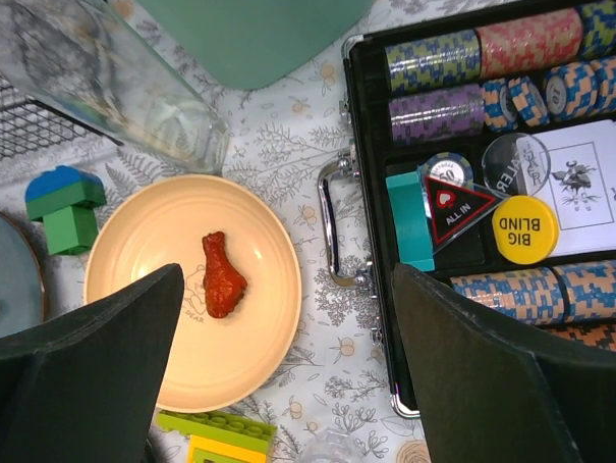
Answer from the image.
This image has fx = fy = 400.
(1) left or right: which way does the yellow plate at (x=223, y=358) go to reach the poker chip case at (x=373, y=157)?
Solution: right
(2) Toward the poker chip case at (x=373, y=157), does the yellow plate at (x=223, y=358) need to move up or down in the image?
Solution: up
